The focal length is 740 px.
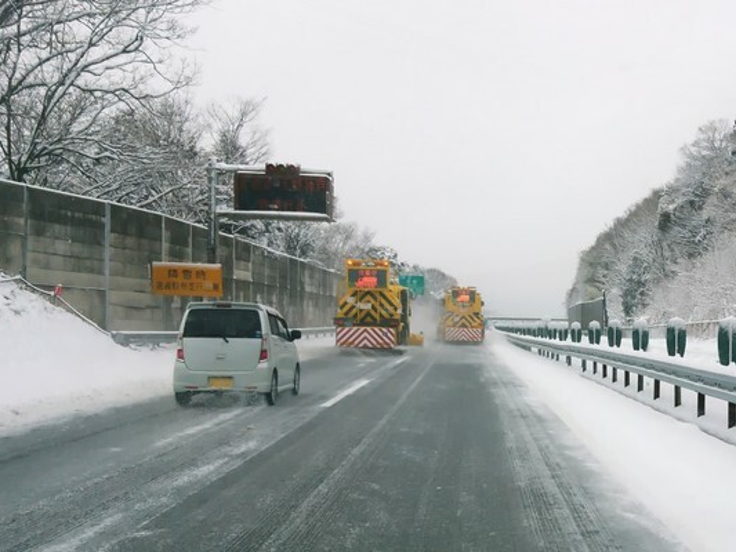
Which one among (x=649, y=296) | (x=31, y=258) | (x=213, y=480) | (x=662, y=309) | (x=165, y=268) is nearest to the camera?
(x=213, y=480)

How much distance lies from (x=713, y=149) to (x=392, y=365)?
5789cm

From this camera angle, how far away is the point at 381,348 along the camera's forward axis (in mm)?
32027

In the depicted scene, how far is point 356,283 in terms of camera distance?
32.8 m

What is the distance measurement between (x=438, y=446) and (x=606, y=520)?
3.35 m

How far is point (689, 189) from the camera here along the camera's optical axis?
69313 millimetres

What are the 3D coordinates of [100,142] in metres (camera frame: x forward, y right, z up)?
(26.83, -9.67, 4.81)

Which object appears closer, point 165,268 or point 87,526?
point 87,526

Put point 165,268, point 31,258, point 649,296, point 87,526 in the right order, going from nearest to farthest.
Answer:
point 87,526, point 31,258, point 165,268, point 649,296

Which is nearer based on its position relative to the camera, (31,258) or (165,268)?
(31,258)

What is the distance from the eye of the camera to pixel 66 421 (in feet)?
34.0

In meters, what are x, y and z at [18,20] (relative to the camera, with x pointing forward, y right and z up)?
(21.51, -10.10, 7.40)

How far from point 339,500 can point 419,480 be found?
1.05 metres

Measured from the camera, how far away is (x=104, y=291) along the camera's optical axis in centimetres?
2103

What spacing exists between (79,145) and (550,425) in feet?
85.1

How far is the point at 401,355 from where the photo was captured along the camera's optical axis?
3154 cm

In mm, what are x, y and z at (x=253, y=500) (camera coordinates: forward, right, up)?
(6020, -930, -1821)

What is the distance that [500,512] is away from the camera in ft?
18.9

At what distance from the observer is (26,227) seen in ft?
59.4

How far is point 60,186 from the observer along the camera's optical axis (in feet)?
115

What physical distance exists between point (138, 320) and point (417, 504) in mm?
18512

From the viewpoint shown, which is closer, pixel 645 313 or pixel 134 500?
pixel 134 500

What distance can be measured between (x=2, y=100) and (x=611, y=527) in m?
22.4
